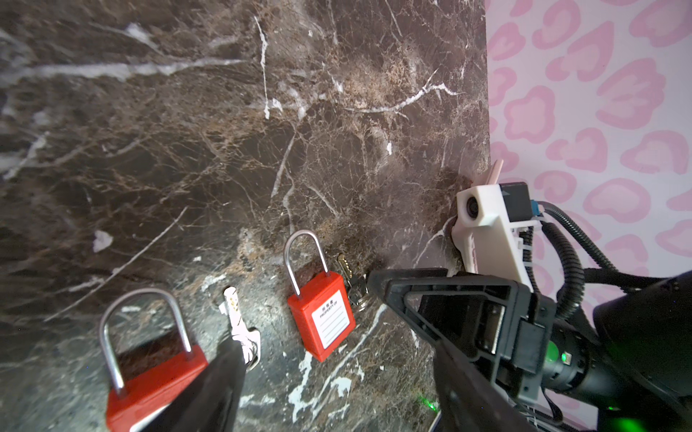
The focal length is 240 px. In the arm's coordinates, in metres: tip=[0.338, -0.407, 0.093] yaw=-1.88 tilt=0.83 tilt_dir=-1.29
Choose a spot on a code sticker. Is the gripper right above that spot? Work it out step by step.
Code sticker: at (330, 317)
Going straight down, the gripper lands at: (247, 297)
Error right in the picture: about 0.052 m
Error up in the picture: about -0.021 m
Picture right, in the arm's axes = (cos(yaw), sin(yaw)) = (cos(-1.88), sin(-1.88)) = (-0.304, -0.953)
Picture up, in the arm's axes = (-sin(yaw), cos(yaw)) = (0.953, -0.304)
Move = error right * picture right + error up * picture up = 0.052 * (-0.304, -0.953) + (-0.021) * (0.953, -0.304) = (-0.036, -0.043) m
Goal = tip + move = (0.338, -0.407) + (-0.036, -0.043) = (0.302, -0.450) m
Length of the move = sqrt((-0.036)^2 + (-0.043)^2) = 0.056 m
Lined up (within 0.02 m)? 0.056 >= 0.02, so no
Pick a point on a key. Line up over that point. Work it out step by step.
Key: at (251, 342)
Going straight down, the gripper lands at: (247, 297)
Error right in the picture: about 0.002 m
Error up in the picture: about -0.028 m
Picture right, in the arm's axes = (cos(yaw), sin(yaw)) = (cos(-1.88), sin(-1.88)) = (-0.304, -0.953)
Picture up, in the arm's axes = (-sin(yaw), cos(yaw)) = (0.953, -0.304)
Move = error right * picture right + error up * picture up = 0.002 * (-0.304, -0.953) + (-0.028) * (0.953, -0.304) = (-0.027, 0.007) m
Goal = tip + move = (0.338, -0.407) + (-0.027, 0.007) = (0.311, -0.400) m
Length of the move = sqrt((-0.027)^2 + 0.007^2) = 0.028 m
Lined up before moving (within 0.02 m)? 0.028 >= 0.02, so no
